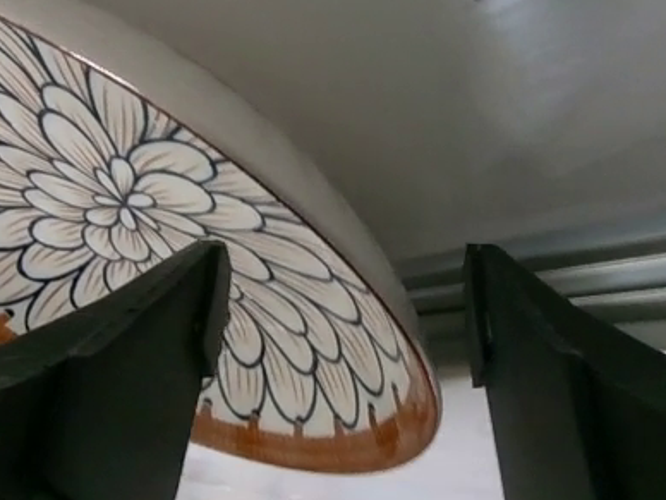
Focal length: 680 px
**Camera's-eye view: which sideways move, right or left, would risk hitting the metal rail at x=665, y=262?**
Right.

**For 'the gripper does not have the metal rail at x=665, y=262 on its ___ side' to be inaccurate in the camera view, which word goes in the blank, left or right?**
Right.

